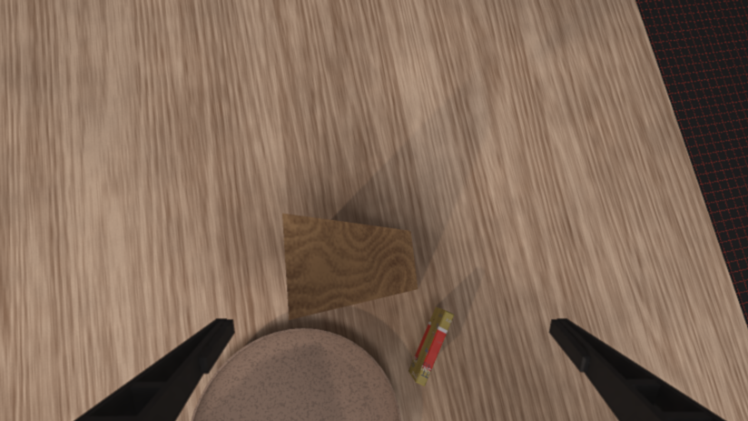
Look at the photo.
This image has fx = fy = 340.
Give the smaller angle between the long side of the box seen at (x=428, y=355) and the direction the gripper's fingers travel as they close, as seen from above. 65°
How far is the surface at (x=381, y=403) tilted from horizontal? 29°
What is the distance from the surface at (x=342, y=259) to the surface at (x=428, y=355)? 3.9 inches
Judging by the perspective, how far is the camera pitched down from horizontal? 78°
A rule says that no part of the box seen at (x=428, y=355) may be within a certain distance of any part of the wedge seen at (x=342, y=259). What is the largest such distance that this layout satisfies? 0.7 inches
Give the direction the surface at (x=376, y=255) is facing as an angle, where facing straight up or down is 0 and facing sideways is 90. 55°
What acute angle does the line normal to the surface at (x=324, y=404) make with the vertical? 0°
